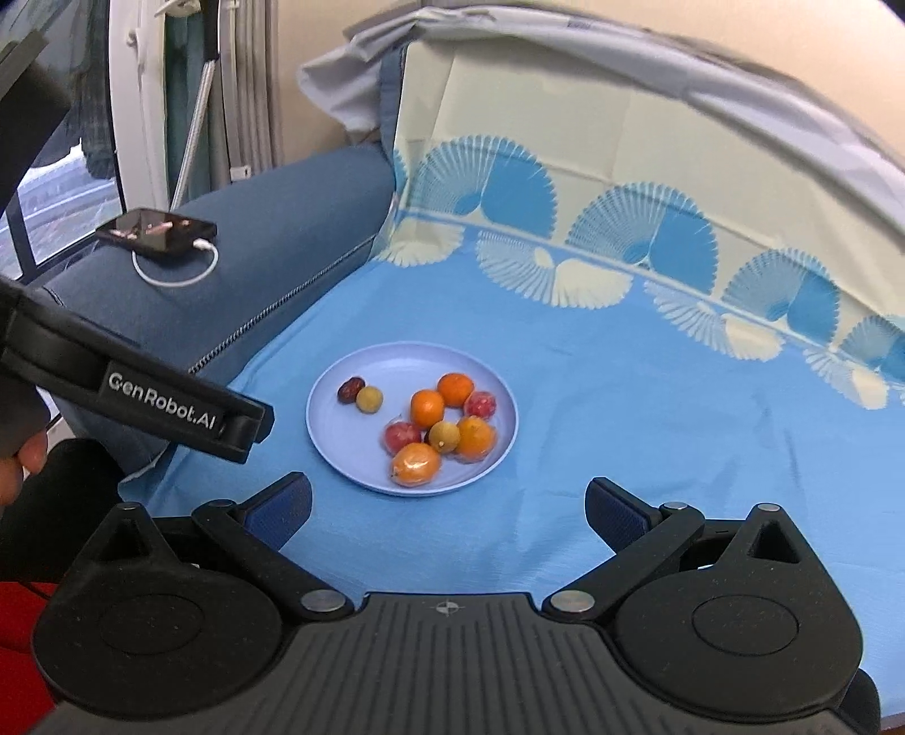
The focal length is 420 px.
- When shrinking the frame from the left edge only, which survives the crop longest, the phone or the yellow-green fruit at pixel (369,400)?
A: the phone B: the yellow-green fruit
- B
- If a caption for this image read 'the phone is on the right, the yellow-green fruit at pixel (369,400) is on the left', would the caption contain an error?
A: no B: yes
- B
